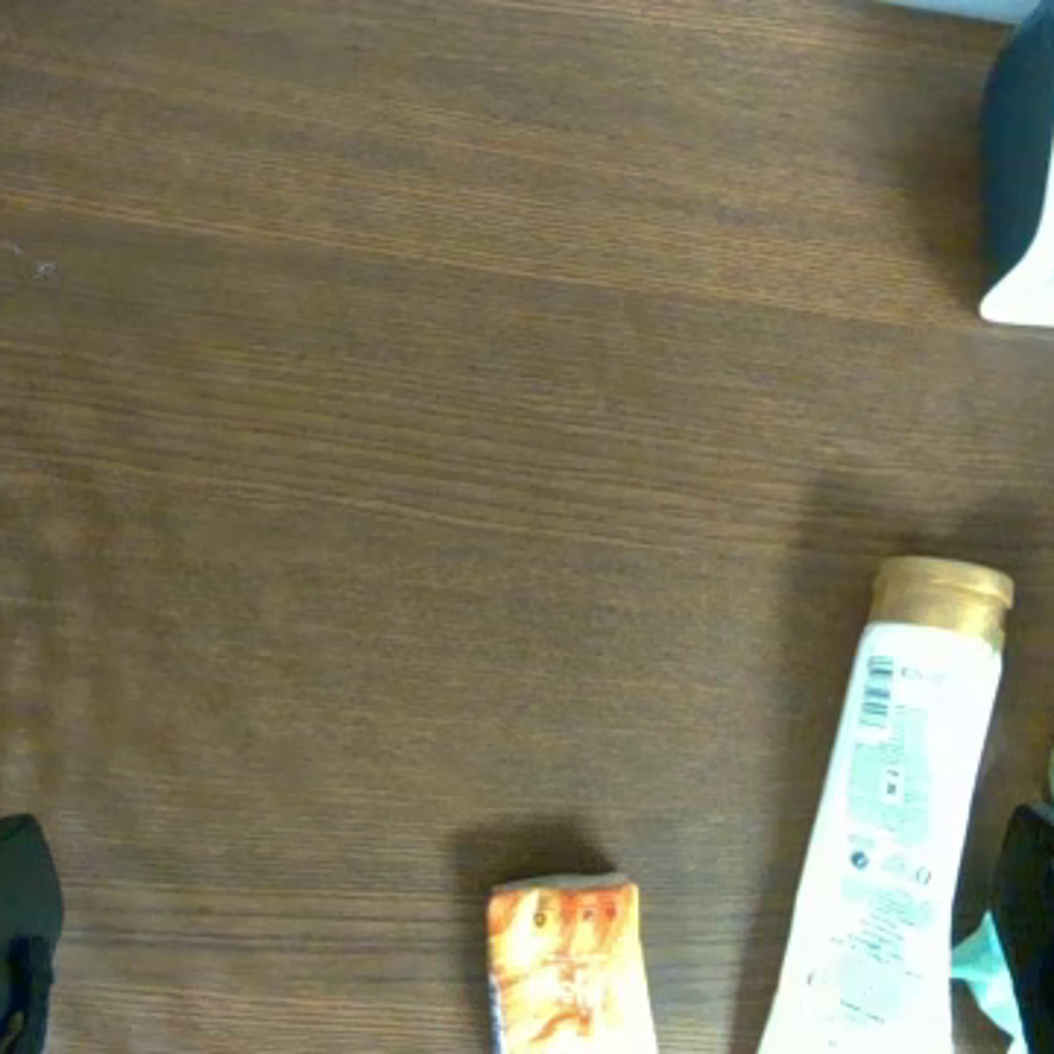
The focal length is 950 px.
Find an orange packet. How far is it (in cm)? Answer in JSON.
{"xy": [572, 1008], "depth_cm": 32.6}
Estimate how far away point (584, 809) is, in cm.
36.2
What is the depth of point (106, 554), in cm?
35.7
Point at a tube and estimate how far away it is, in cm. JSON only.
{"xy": [871, 923], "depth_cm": 33.8}
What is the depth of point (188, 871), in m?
0.344
